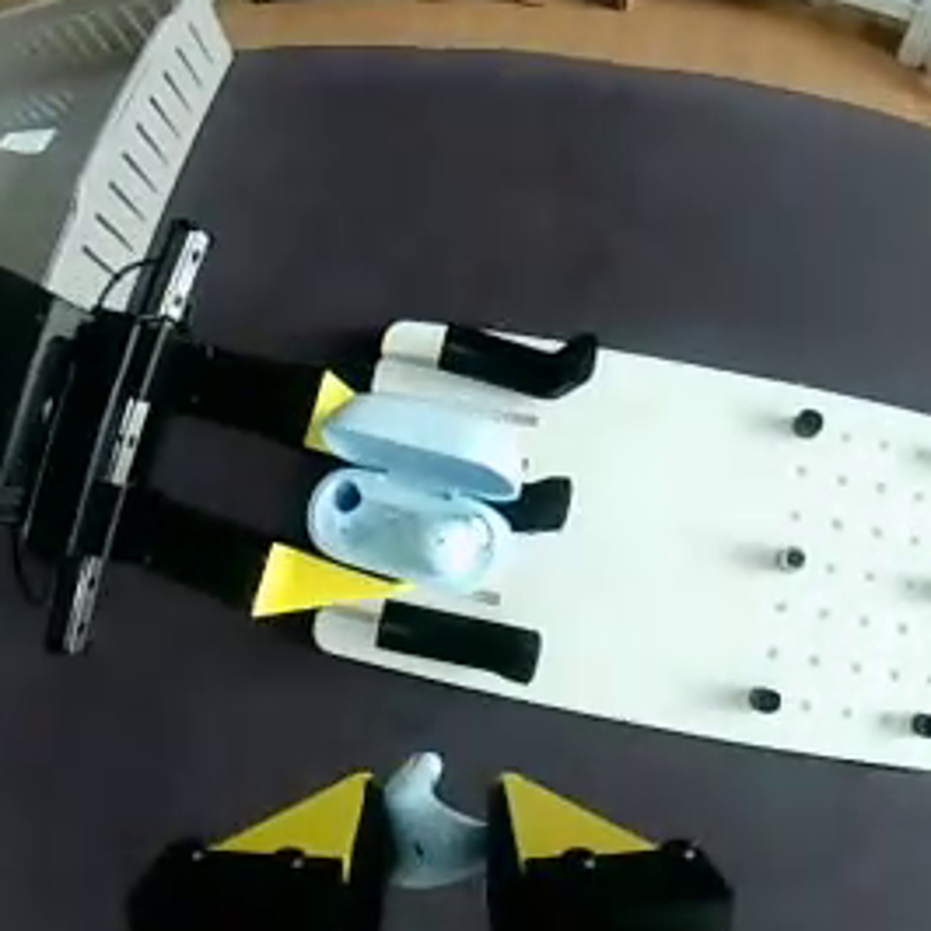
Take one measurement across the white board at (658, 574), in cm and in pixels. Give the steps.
Physical size ≈ 15.6 cm
Endpoints: (630, 719), (699, 368)
Apparent size = sqrt((699 - 630)^2 + (719 - 368)^2) = 358 px
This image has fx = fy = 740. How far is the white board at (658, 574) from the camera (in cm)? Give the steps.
Distance = focal length * physical size / apparent size = 740 * 15.6 / 358 = 32.2 cm
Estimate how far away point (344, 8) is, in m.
1.331
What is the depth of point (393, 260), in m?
0.361
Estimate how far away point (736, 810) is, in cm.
28.9
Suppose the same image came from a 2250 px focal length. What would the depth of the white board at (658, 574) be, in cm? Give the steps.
Distance = focal length * physical size / apparent size = 2250 * 15.6 / 358 = 98.0 cm
